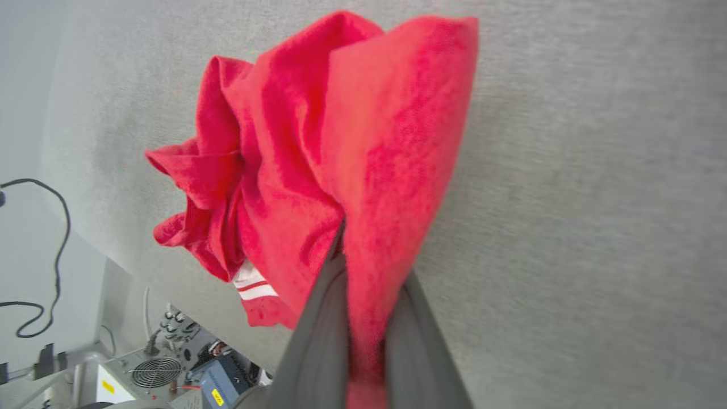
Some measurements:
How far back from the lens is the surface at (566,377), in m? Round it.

About 0.14 m.

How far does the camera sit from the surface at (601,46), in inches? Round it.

About 5 in.

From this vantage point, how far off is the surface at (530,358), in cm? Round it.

About 15 cm.

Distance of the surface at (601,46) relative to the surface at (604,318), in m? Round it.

About 0.14 m.

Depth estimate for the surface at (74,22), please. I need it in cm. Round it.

About 36 cm.

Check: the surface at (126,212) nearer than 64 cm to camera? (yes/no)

Yes.

